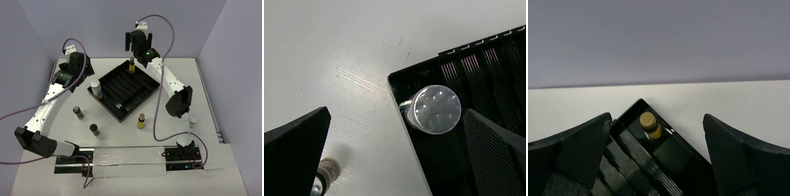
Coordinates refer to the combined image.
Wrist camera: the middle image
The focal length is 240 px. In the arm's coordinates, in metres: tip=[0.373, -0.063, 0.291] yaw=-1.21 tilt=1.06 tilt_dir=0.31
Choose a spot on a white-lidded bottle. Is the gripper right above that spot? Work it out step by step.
White-lidded bottle: pixel (437, 110)
Going straight down, the gripper lands at: (387, 121)
Gap right in the image ≈ 0.054 m
Gap up in the image ≈ 0.011 m
Image right, in the arm's axes = (cos(yaw), sin(yaw)) = (cos(-1.21), sin(-1.21)) = (0.353, -0.936)
Image up, in the arm's axes = (-sin(yaw), cos(yaw)) = (0.936, 0.353)
Move = gap right × image right + gap up × image up = 0.054 × (0.353, -0.936) + 0.011 × (0.936, 0.353) = (0.029, -0.047) m
New position = tip + move = (0.373, -0.063) + (0.029, -0.047) = (0.402, -0.110) m
Length of the move = √(0.029² + (-0.047)²) = 0.055 m
Lined up (within 0.02 m)? 0.055 ≥ 0.02, so no
